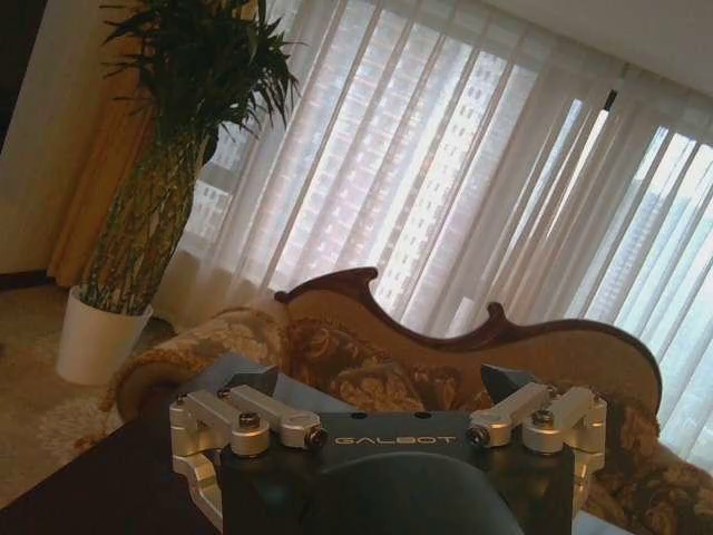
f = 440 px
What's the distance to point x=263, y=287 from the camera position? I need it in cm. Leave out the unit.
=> 254.1
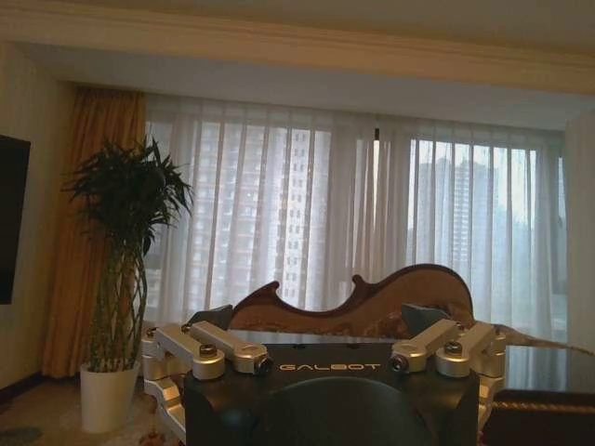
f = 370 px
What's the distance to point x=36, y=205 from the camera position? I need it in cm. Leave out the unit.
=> 255.4
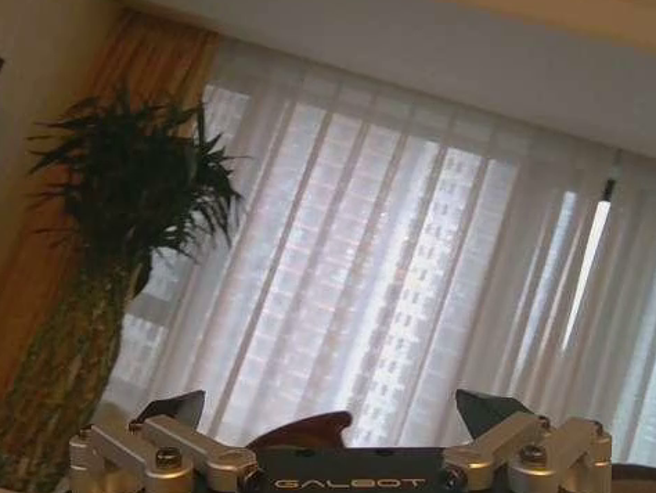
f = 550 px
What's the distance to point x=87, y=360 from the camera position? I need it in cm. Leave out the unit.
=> 175.4
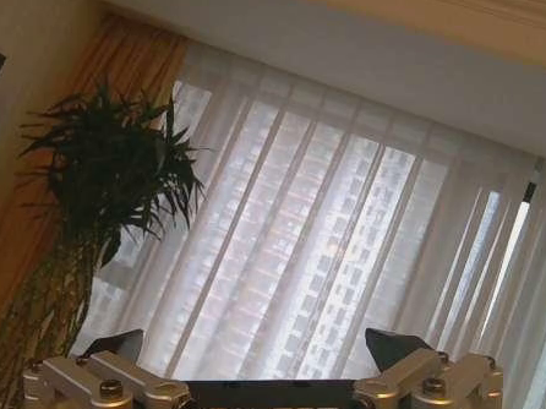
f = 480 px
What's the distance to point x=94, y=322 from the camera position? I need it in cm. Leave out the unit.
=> 249.0
